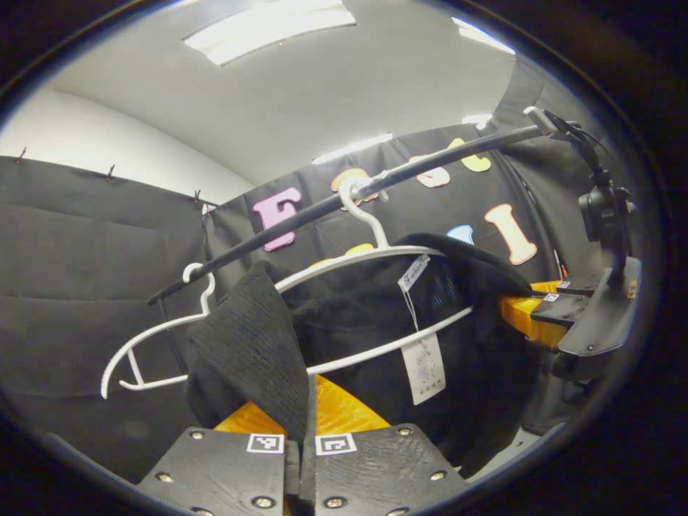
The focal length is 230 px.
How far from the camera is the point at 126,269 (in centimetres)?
62.0

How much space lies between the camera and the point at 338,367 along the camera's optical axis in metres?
0.183

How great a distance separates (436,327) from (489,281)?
0.083m

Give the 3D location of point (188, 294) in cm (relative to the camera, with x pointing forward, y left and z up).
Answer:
(89.2, 72.5, -19.8)

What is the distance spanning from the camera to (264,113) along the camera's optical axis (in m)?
1.821

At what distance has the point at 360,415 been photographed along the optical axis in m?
0.087

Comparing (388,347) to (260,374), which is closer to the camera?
(260,374)

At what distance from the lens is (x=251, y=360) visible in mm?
92

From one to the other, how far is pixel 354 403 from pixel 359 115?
280.1cm

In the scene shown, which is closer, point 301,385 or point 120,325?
point 301,385

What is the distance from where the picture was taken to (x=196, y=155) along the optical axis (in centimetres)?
183.1

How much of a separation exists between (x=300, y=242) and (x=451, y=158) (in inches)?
37.01

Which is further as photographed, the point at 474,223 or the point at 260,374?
the point at 474,223

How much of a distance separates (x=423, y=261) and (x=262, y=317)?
0.637 feet

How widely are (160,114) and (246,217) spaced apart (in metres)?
1.783

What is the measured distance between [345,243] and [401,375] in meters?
0.853

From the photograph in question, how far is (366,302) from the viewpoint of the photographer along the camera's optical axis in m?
0.220

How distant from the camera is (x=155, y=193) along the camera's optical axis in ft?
2.999

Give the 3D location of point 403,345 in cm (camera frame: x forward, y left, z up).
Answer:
(21.5, -6.4, -10.0)

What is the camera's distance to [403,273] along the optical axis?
0.812 ft

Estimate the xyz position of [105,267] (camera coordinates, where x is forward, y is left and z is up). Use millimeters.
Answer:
(525, 912, -39)

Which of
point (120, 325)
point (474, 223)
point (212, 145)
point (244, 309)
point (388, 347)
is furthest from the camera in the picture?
point (212, 145)

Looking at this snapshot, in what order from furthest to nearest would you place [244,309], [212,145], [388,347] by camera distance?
[212,145] → [388,347] → [244,309]
